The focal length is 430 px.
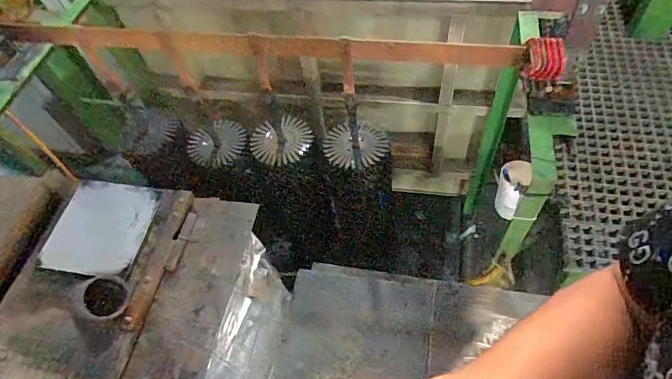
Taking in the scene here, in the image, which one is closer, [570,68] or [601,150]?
[570,68]

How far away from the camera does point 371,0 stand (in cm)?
139.8

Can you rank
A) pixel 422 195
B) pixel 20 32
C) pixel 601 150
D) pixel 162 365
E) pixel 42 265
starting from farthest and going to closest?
pixel 422 195
pixel 601 150
pixel 20 32
pixel 42 265
pixel 162 365

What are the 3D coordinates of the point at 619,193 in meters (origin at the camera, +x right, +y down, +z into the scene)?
(0.943, 0.013, 1.399)

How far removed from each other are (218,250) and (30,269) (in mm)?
402

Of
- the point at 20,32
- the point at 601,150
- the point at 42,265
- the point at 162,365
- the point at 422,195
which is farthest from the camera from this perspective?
the point at 422,195

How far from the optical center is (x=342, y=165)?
4.822ft

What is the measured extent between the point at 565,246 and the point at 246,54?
1.35 m

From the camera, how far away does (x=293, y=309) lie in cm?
150.7

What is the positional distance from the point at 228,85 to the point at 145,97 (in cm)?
39.3

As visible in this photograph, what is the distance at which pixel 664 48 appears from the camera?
160.9cm

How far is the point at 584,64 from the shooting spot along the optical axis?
1.06m

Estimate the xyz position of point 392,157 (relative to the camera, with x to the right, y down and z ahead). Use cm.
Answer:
(29.6, -16.3, 222.3)

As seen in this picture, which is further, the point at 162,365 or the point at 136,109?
the point at 136,109

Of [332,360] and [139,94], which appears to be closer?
[332,360]

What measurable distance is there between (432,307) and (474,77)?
853 millimetres

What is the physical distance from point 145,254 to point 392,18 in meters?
1.08

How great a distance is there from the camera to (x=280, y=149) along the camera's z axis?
1.56 metres

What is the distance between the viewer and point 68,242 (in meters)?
1.07

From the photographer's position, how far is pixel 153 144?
5.766ft

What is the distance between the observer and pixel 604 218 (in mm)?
1376

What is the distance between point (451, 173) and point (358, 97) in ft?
2.66

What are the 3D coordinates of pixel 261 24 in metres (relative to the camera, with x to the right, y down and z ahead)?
(-0.262, -0.586, 1.552)
